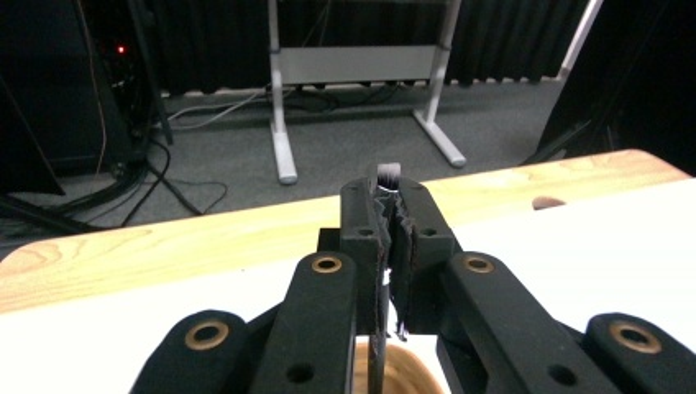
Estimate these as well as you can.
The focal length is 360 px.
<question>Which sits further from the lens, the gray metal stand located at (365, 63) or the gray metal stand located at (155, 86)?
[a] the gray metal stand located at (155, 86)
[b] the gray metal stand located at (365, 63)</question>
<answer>b</answer>
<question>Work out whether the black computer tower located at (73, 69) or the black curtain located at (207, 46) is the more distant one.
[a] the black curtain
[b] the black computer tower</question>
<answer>a</answer>
